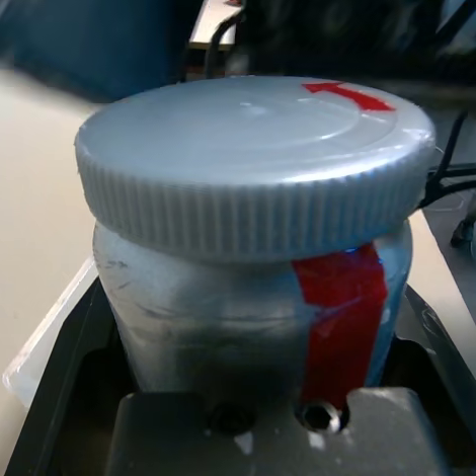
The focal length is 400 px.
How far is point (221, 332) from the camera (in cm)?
6.5
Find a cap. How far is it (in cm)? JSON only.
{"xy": [250, 167], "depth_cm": 5.6}
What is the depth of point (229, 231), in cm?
5.7
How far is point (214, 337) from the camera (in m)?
0.066
